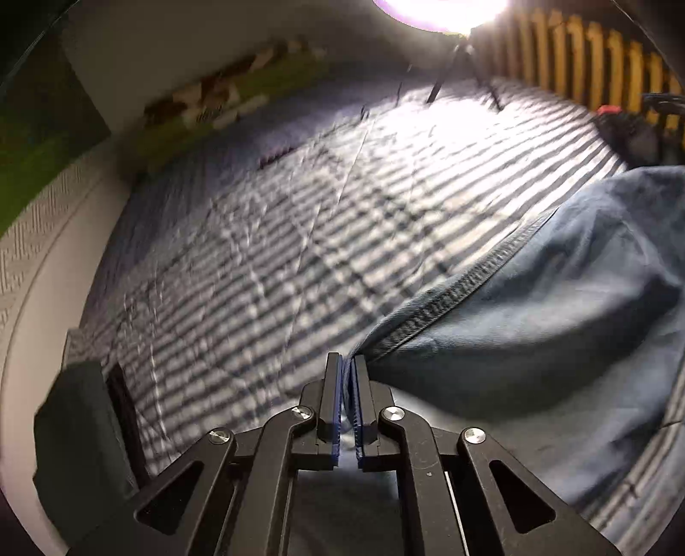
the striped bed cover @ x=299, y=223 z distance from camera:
30.2 cm
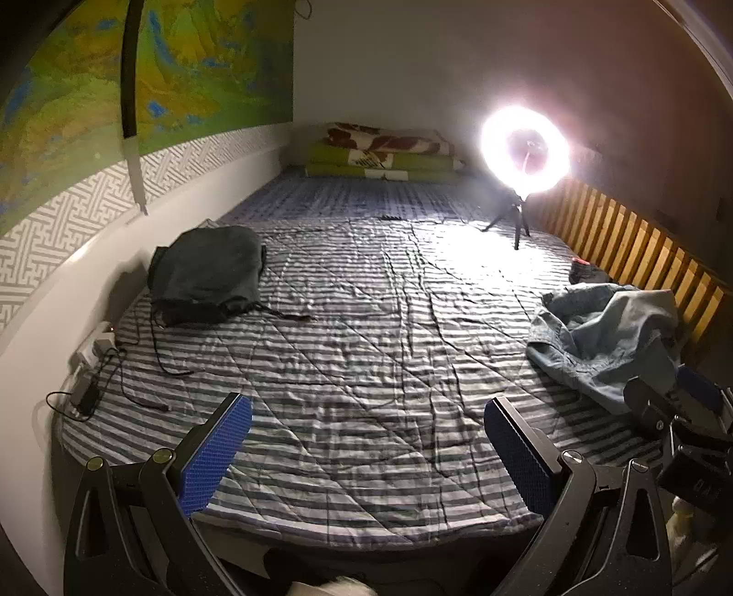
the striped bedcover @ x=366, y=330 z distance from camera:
51.6 cm
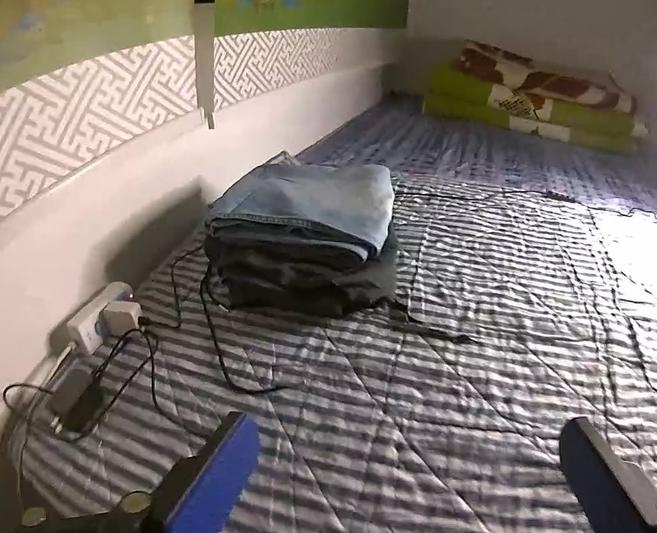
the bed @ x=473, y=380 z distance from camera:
50.8 cm
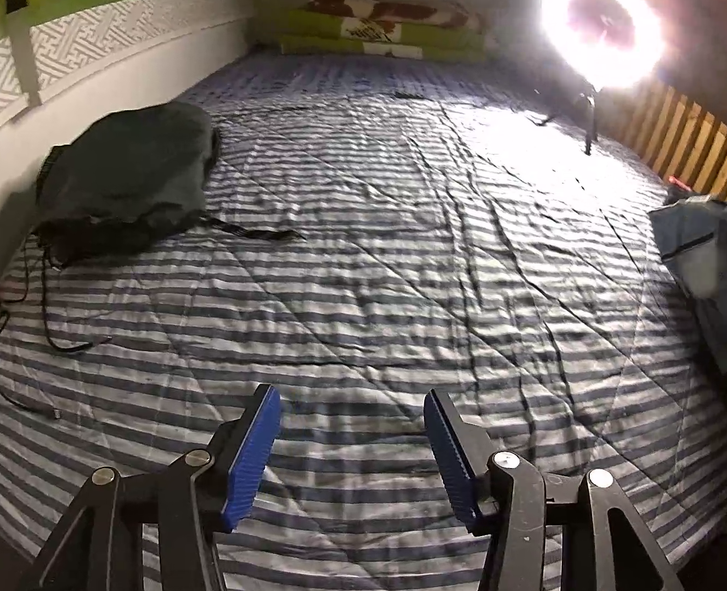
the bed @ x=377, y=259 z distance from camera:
34.2 cm
